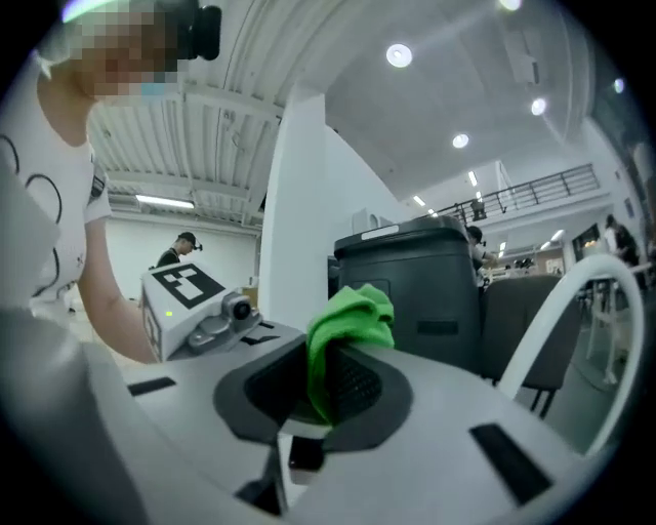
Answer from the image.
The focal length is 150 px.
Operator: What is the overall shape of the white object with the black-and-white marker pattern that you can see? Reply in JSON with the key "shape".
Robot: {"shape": "cube"}
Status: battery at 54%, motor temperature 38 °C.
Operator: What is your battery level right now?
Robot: My battery is at 54%.
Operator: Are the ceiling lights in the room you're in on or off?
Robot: Switched on
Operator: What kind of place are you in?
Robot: I'm in a large indoor space with white walls, a high ceiling and a railed upper level.
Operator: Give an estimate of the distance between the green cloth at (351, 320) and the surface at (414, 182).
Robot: About 247.1 inches.
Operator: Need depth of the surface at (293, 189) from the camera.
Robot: About 23.5 inches.
